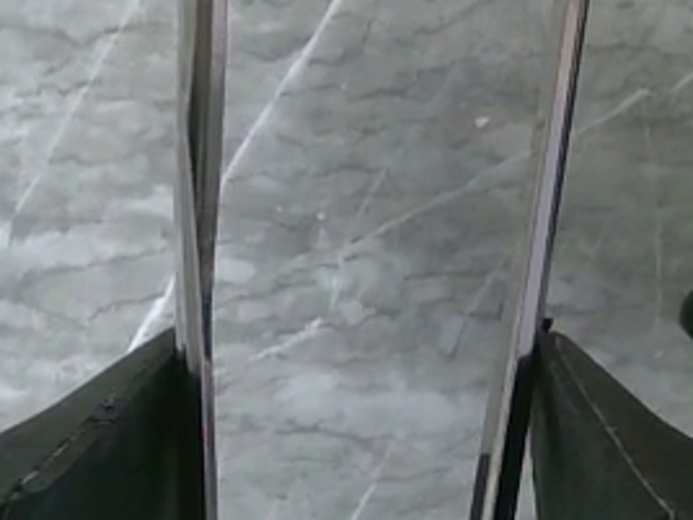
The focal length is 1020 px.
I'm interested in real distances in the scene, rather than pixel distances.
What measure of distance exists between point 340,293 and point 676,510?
0.614 ft

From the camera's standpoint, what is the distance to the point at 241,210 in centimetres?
25.4

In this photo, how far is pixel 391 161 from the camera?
0.849 feet

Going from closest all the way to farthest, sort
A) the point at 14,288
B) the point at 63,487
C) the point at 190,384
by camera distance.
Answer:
the point at 63,487 → the point at 190,384 → the point at 14,288

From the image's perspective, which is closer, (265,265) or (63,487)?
(63,487)

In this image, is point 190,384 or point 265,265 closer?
point 190,384

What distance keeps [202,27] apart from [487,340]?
0.368 feet

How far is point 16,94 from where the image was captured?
236 mm

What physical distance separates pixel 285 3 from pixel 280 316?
79mm

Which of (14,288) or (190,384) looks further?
(14,288)

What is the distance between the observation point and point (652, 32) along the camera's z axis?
0.869ft

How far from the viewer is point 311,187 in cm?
25.6

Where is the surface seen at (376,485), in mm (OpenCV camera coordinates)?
(8, 62, 282)

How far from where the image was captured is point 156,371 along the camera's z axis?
0.126 meters

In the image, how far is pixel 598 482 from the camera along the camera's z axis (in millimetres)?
96

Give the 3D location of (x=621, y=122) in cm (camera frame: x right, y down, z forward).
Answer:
(7.4, -3.7, 27.0)

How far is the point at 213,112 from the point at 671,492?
17.7 cm

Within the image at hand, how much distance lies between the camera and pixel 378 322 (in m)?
0.269

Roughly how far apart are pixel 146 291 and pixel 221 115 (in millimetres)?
48

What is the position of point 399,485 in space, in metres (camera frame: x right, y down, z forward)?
(0.015, 0.062, 0.283)

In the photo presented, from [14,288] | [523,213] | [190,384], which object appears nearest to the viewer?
[190,384]

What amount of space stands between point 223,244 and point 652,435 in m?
0.168

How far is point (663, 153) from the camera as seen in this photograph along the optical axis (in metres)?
0.275
